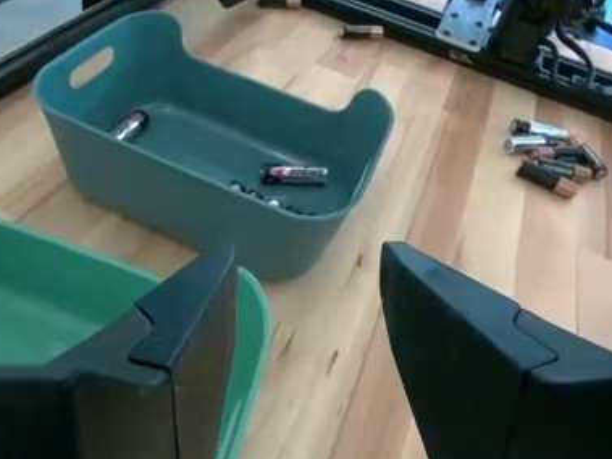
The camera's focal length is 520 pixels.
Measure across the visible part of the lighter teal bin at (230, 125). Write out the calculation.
Actual size ≈ 22.2 cm
Edges: (52, 63), (356, 202)
Apparent size = sqrt((356 - 52)^2 + (202 - 63)^2) = 334 px
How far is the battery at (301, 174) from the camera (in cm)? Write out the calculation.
Actual size ≈ 4.9 cm
Edges: (260, 173), (326, 176)
Apparent size = sqrt((326 - 260)^2 + (176 - 173)^2) = 66 px
Distance = focal length * actual size / apparent size = 520 * 4.9 / 66 = 38.6 cm
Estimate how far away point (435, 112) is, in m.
0.496
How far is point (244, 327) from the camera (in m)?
0.228
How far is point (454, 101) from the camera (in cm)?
51.6
